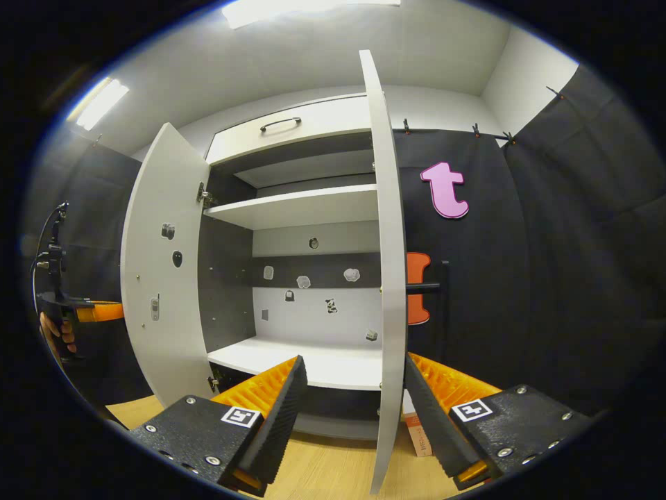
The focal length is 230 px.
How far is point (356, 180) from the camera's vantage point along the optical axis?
751 millimetres

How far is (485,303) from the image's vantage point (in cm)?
72.8

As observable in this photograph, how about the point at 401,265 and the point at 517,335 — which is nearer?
the point at 401,265

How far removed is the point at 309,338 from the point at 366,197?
22.69 inches

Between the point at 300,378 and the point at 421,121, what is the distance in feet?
5.95

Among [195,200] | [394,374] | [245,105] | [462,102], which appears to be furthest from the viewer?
[245,105]

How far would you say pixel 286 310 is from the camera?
0.78 m

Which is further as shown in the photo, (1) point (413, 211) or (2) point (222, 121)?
(2) point (222, 121)

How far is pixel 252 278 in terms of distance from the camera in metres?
0.82

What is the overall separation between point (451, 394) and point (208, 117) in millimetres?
3103

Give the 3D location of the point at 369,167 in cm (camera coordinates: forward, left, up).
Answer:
(68.2, -11.7, 30.9)

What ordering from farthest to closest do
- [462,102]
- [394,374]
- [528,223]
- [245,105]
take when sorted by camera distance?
[245,105], [462,102], [528,223], [394,374]

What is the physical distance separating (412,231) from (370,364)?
59.4 cm

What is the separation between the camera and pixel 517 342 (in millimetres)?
643

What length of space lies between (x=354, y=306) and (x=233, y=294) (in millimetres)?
414

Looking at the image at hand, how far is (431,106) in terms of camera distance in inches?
51.72

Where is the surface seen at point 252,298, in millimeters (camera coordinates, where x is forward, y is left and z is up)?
(813, 317, -215)

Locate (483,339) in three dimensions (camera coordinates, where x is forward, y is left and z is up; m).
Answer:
(0.695, -0.622, -0.424)

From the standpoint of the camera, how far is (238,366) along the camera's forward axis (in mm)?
464

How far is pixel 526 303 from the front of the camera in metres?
0.67

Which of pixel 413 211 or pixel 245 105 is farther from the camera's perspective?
pixel 245 105

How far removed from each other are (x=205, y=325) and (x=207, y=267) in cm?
19.3

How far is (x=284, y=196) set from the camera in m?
0.51
